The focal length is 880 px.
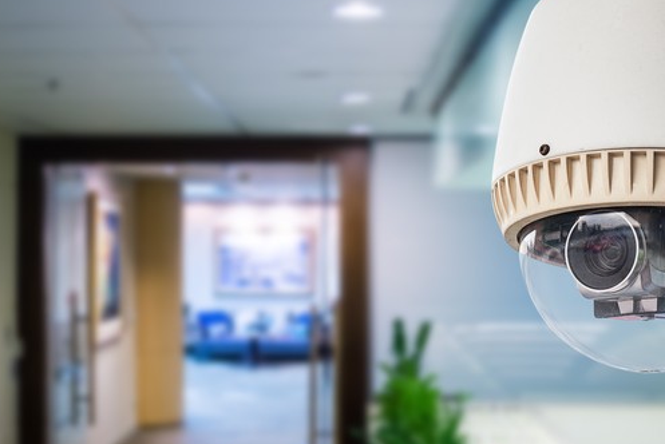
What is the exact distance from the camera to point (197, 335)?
1365cm

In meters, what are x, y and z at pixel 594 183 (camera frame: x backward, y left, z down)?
(-0.41, -0.12, -0.02)

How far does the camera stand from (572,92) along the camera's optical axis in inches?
16.7

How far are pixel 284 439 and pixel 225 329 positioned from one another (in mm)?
5994

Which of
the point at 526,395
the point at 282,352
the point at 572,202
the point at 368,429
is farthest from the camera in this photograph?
the point at 282,352

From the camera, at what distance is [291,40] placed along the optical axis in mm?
2758

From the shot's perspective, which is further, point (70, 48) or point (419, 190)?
point (419, 190)

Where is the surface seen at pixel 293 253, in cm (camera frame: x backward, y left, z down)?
(-1374, 60, 49)

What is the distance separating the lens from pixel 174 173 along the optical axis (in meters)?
7.55

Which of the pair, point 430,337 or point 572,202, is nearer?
point 572,202

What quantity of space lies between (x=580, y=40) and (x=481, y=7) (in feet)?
6.77

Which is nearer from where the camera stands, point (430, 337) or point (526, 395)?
point (526, 395)

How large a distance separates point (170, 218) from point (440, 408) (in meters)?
4.58

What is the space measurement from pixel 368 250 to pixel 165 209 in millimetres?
3482

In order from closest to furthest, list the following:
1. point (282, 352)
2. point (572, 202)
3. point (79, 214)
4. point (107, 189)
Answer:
point (572, 202) → point (79, 214) → point (107, 189) → point (282, 352)

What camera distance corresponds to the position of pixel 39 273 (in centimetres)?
509

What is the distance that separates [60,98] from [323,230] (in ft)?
5.70

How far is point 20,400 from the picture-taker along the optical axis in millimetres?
5097

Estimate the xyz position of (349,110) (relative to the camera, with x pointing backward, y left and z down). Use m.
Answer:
(-4.18, -0.08, -0.52)

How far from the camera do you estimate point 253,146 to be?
5.20 m

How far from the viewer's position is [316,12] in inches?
95.4

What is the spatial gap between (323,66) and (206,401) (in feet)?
23.7

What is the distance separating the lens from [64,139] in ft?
17.0
